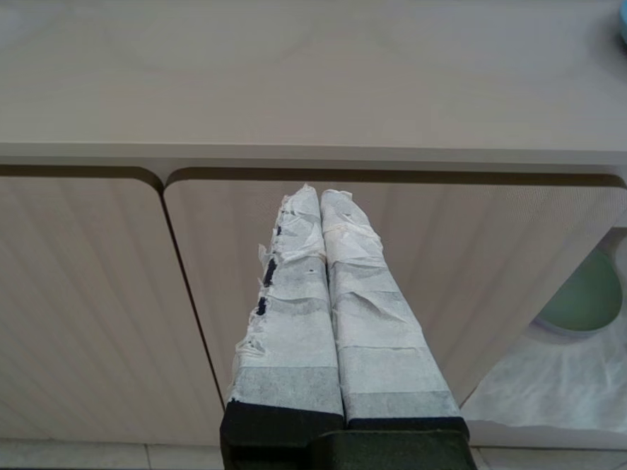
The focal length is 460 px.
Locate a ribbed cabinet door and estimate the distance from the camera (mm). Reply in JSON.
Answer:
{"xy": [464, 256], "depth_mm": 457}

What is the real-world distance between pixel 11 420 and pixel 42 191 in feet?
2.46

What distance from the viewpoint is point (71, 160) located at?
1.199ft

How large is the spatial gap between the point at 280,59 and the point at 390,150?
152mm

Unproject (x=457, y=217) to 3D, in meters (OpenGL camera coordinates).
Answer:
(0.126, 0.016, -0.414)

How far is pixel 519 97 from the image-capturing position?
16.04 inches

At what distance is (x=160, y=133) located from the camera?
1.182 feet

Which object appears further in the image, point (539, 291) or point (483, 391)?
point (483, 391)

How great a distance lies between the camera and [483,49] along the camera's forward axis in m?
0.46

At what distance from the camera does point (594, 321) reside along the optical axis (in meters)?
0.75

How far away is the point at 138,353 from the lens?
0.63 meters

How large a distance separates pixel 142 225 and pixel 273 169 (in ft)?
0.46

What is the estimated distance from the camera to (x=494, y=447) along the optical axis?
1.05 meters

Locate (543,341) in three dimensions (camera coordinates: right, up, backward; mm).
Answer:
(352, -164, -729)

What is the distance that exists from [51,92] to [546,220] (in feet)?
1.49

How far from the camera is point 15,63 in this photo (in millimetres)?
416

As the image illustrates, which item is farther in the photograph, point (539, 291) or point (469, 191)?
point (539, 291)

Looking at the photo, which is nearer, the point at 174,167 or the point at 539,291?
the point at 174,167
